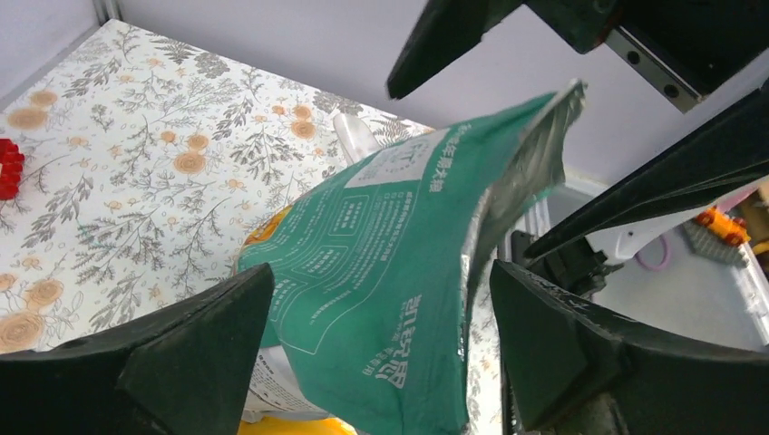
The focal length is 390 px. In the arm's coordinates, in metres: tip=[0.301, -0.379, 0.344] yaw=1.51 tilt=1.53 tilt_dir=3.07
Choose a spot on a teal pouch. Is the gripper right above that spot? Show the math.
Teal pouch: pixel (377, 246)
Spot straight below the gripper: (355, 316)
Gap right in the picture ≈ 0.013 m
Gap up in the picture ≈ 0.049 m
Picture right, in the arm's axes = (cos(yaw), sin(yaw)) = (cos(1.51), sin(1.51)) = (0.061, 0.998)
Picture up, in the arm's axes = (-sin(yaw), cos(yaw)) = (-0.998, 0.061)
Move = gap right · picture right + gap up · picture up = 0.013 · (0.061, 0.998) + 0.049 · (-0.998, 0.061) = (-0.048, 0.016) m
Goal = tip + move = (0.301, -0.379) + (-0.048, 0.016) = (0.253, -0.363) m
Length of the move = √((-0.048)² + 0.016²) = 0.051 m
Lined up (within 0.02 m)? 0.051 ≥ 0.02, so no
